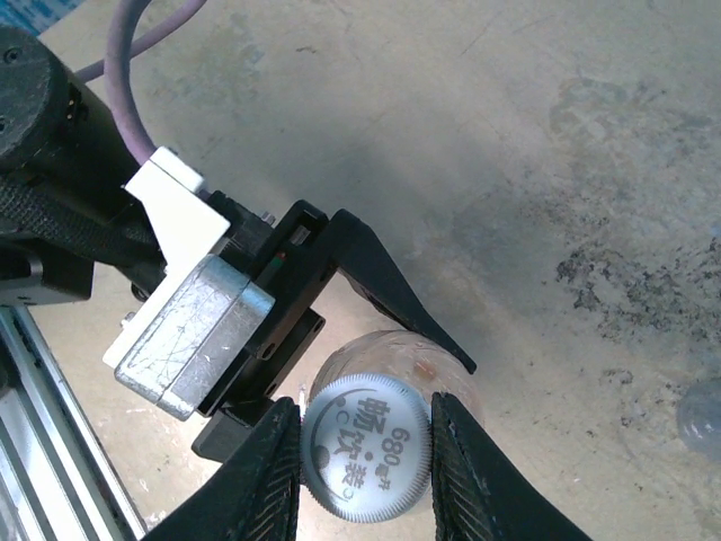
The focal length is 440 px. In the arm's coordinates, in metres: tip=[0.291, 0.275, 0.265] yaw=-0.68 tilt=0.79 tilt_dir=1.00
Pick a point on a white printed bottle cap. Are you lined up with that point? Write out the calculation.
White printed bottle cap: at (366, 425)
Spot straight below the gripper: (367, 418)
Gap right in the picture ≈ 0.001 m
Gap up in the picture ≈ -0.001 m
Picture right, in the arm's axes = (cos(yaw), sin(yaw)) = (cos(-0.68), sin(-0.68)) = (0.778, -0.629)
Picture up, in the arm's axes = (-sin(yaw), cos(yaw)) = (0.629, 0.778)
Move = gap right · picture right + gap up · picture up = 0.001 · (0.778, -0.629) + (-0.001) · (0.629, 0.778) = (0.000, -0.001) m
New position = tip + move = (0.291, 0.275) + (0.000, -0.001) = (0.291, 0.274) m
Length of the move = √(0.000² + (-0.001)²) = 0.001 m
Lined up (within 0.02 m)? 0.001 < 0.02, so yes
